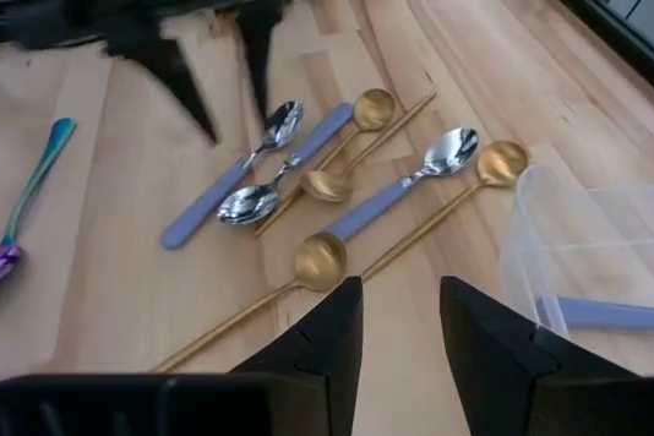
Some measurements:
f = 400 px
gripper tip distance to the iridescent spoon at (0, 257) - 0.307 metres
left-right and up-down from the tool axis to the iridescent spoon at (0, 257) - 0.263 metres to the left; 0.061 metres down
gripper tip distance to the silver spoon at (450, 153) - 0.227 metres
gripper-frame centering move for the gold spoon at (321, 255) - 0.043 metres to the left; 0.057 metres down
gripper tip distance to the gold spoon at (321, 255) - 0.159 metres
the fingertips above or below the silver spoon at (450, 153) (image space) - below
